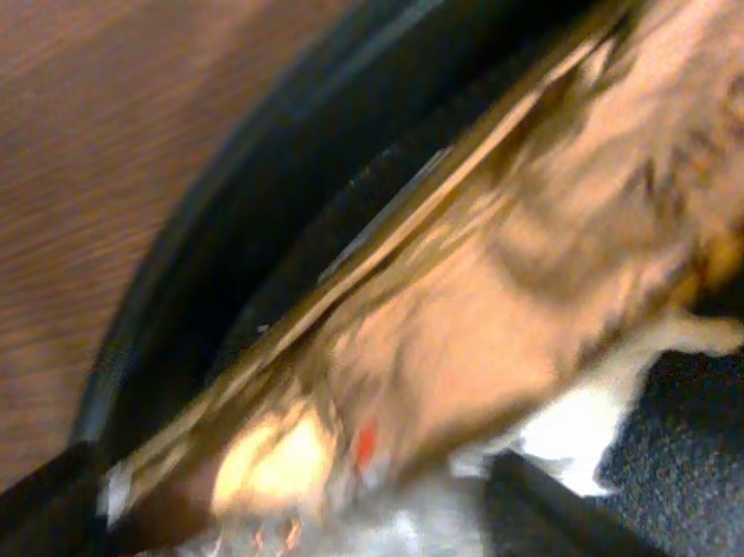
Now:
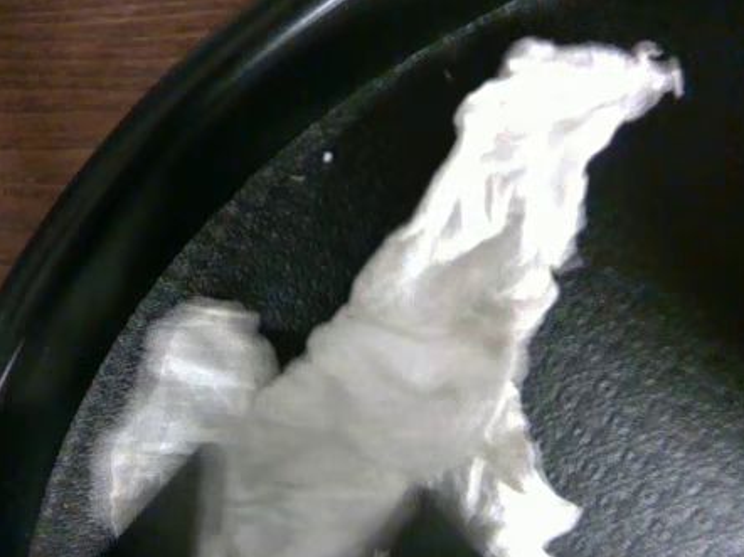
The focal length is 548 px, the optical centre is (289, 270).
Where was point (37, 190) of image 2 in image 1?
[76, 393]
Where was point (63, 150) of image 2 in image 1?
[84, 358]
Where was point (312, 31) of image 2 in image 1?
[198, 256]
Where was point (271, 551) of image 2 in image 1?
out of view
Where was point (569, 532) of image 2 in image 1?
out of view
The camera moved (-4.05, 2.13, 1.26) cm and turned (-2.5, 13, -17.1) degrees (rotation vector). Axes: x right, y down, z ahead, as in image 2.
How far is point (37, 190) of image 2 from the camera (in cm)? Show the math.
In image 1: (76, 393)
Lens distortion: small
With the camera's turn undone = (76, 393) rotated by (2.5, -13, 17.1) degrees = (-108, 287)
Disparity in x = -108 − 37 = -145 px
Pixels from centre = -108 − 289 = -397 px
Depth = (focal length × move right − pixels from centre × move ahead) ÷ disparity = (548 × (-4.05) − (-397) × 1.26) ÷ (-145) = (-2219.4 − (-500.22)) ÷ (-145) = -1719.18 ÷ (-145) = 11.9 cm
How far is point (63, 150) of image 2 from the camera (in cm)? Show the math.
In image 1: (84, 358)
Lens distortion: small
With the camera's turn undone = (84, 358) rotated by (2.5, -13, 17.1) degrees = (-87, 252)
Disparity in x = -87 − 63 = -150 px
Pixels from centre = -87 − 289 = -376 px
Depth = (focal length × move right − pixels from centre × move ahead) ÷ disparity = (548 × (-4.05) − (-376) × 1.26) ÷ (-150) = (-2219.4 − (-473.76)) ÷ (-150) = -1745.64 ÷ (-150) = 11.6 cm
